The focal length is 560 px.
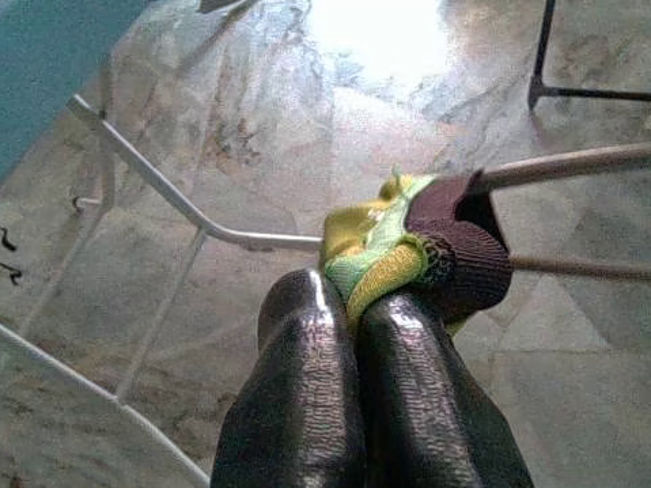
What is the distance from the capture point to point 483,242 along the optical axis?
3.53 inches

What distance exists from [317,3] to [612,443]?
1.310 metres

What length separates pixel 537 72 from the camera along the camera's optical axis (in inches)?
45.49

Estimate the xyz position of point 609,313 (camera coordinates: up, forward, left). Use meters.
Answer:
(-0.110, 0.882, -0.450)

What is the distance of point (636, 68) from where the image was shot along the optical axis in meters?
1.235

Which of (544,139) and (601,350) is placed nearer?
(601,350)

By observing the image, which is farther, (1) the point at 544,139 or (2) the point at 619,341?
(1) the point at 544,139

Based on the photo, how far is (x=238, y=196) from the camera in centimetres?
113.2

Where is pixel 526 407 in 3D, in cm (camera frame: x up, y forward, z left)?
(-23.9, 80.8, -29.5)

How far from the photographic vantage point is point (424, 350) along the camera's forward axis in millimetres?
69

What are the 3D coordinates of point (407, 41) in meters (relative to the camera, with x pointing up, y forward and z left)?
(0.502, 1.400, -0.202)

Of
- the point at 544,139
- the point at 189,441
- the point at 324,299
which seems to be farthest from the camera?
the point at 544,139

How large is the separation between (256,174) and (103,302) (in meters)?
0.401

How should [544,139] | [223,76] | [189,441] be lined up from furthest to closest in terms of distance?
[223,76] > [544,139] > [189,441]

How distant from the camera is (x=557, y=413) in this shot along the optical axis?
799 millimetres

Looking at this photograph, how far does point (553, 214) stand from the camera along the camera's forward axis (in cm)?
100.9

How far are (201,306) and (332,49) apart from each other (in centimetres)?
78.8

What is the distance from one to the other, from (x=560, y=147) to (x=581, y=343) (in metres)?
0.433

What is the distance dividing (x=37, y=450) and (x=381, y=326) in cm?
95.0

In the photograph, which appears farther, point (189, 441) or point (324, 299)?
point (189, 441)

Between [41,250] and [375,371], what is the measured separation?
1186 mm

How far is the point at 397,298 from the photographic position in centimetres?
7.8

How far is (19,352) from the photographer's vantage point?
641 mm
